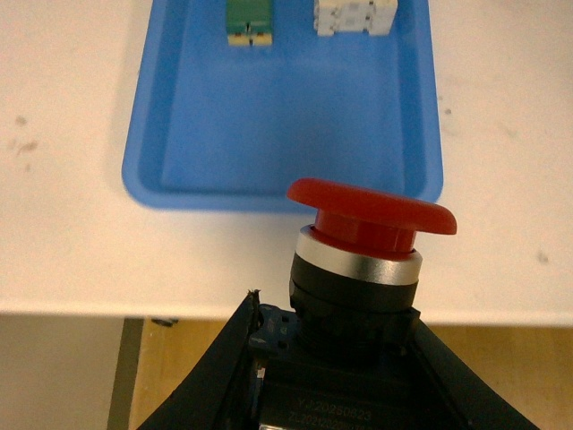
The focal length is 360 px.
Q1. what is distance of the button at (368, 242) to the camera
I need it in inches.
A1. Approx. 3.0 inches.

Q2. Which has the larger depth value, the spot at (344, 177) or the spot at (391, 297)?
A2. The spot at (344, 177).

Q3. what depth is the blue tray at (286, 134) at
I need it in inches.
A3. Approx. 13.1 inches.

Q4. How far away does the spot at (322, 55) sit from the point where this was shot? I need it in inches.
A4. Approx. 13.9 inches.

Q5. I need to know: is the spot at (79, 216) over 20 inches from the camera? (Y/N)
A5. N.

